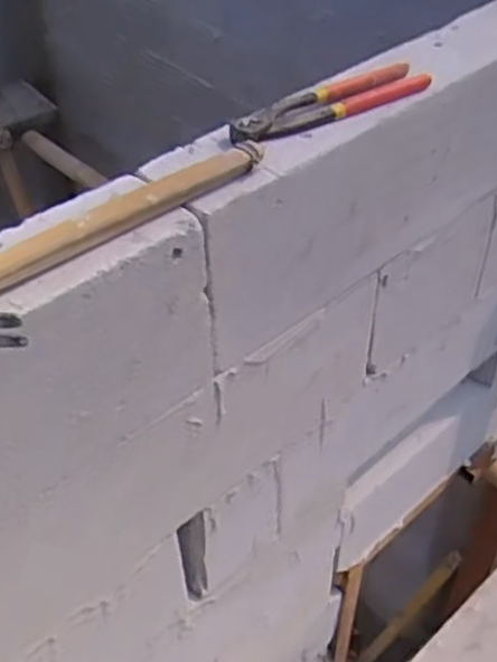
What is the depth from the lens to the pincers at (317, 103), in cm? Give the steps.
Edge pixels: (229, 139), (430, 75)
True size parallel to the image plane ≈ 19.8 cm
Size in pixels = √((430 − 229)² + (139 − 75)²) = 211 px
Focal length ≈ 760 px
Depth = focal length × true size ÷ size in pixels = 760 × 19.8 ÷ 211 = 71.3 cm
